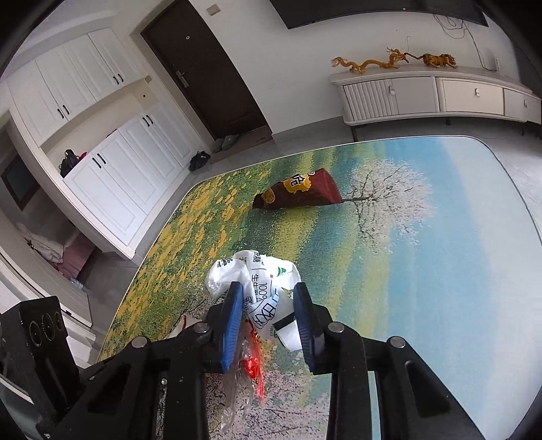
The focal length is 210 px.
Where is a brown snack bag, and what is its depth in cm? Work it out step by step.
Location: (298, 193)
Edge pixels: (293, 175), (298, 207)
Size in the image = √((298 - 293)² + (207 - 175)²) = 32 px
Real size ≈ 3.6 cm
Depth = focal length · real size / size in the image = 210 · 3.6 / 32 = 23.6 cm
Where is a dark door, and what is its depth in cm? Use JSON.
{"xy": [203, 68], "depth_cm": 162.3}
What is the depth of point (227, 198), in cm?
34.0
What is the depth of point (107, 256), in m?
1.931
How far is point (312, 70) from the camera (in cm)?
103.4
